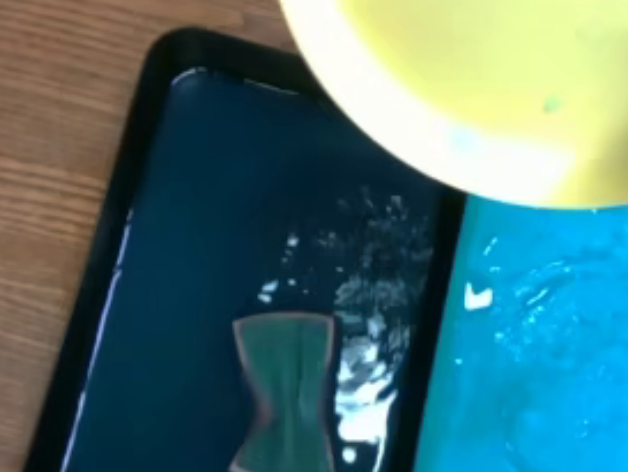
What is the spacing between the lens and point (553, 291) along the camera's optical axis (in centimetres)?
44.2

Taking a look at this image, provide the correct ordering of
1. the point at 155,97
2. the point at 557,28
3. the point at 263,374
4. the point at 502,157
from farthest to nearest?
the point at 155,97, the point at 263,374, the point at 502,157, the point at 557,28

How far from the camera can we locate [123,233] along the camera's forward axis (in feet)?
1.415

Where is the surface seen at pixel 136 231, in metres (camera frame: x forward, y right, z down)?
(0.433, -0.095, -0.002)

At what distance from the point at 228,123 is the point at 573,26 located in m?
0.245

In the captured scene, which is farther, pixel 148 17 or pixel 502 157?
pixel 148 17

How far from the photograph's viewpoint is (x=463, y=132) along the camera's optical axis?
281 millimetres

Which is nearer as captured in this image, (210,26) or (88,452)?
(88,452)

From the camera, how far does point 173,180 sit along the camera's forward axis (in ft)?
1.444

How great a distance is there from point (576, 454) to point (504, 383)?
61 millimetres

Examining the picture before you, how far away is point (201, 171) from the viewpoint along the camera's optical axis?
442 millimetres

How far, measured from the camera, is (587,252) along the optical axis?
0.449 meters

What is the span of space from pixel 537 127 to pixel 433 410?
0.677 ft

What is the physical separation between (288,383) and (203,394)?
5.0 cm

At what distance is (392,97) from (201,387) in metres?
0.212

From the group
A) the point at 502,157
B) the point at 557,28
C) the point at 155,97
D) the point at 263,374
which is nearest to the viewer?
the point at 557,28

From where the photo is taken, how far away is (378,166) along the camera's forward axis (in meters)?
0.449

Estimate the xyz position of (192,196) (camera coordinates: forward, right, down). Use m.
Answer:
(0.439, -0.067, -0.021)

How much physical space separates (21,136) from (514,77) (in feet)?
0.966

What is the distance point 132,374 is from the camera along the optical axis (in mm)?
416

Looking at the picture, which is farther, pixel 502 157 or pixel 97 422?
pixel 97 422

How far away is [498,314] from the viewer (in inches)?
17.24

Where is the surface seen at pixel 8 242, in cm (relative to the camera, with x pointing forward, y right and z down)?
(43.2, -16.2, 0.5)
